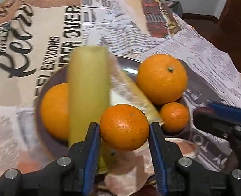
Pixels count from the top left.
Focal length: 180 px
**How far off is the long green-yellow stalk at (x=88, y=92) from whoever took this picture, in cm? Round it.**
Maybe 14 centimeters.

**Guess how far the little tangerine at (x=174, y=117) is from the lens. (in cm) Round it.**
It's 21 centimeters away.

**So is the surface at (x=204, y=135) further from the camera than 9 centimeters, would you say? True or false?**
True

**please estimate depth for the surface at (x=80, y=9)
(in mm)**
Estimated at 429 millimeters.

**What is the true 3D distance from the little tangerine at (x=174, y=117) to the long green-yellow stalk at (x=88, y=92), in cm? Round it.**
Somewhere around 11 centimeters.

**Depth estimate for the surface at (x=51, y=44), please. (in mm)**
Maybe 339 millimeters.

